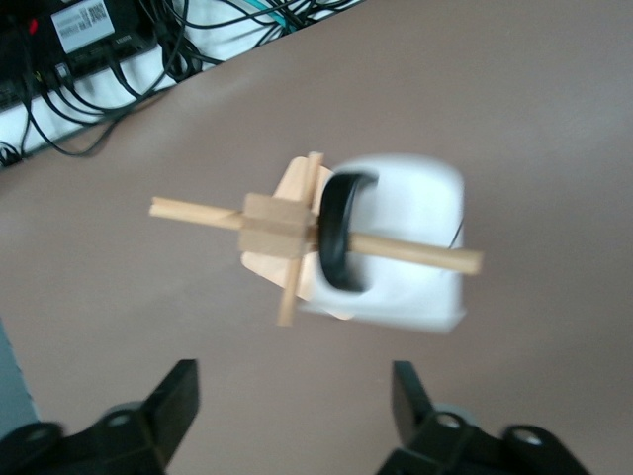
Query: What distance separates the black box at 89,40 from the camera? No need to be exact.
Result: I'd estimate 51 cm.
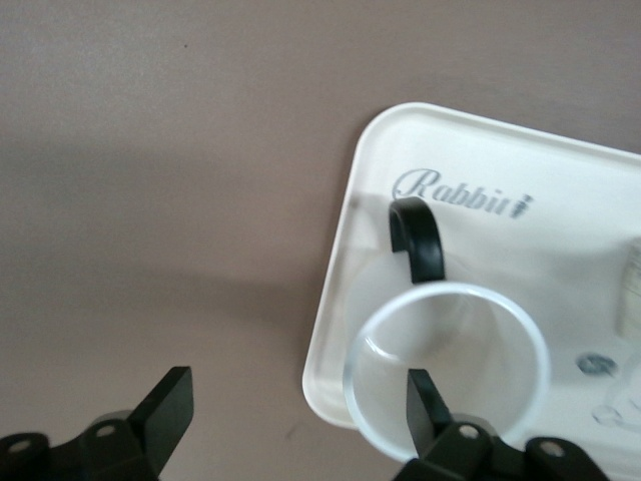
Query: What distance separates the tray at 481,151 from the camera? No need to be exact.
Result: I'd estimate 23 cm.
